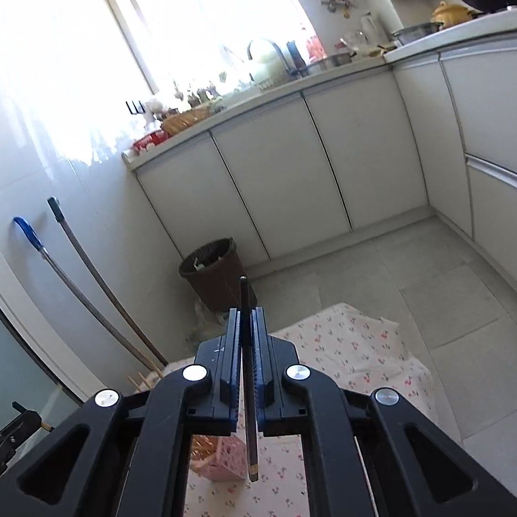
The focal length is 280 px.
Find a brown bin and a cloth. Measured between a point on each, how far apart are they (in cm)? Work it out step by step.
Brown bin: pixel (214, 281), depth: about 108.4 cm
Cloth: pixel (360, 350), depth: about 47.7 cm
Gap across the image: about 34.2 cm
Depth gap = 108.4 - 47.7 = 60.7 cm
Distance = sqrt(gap across the image^2 + depth gap^2) = sqrt(34.2^2 + 60.7^2) = 69.7 cm
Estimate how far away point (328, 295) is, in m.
1.09
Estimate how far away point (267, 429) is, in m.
0.06
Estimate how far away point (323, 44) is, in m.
1.28
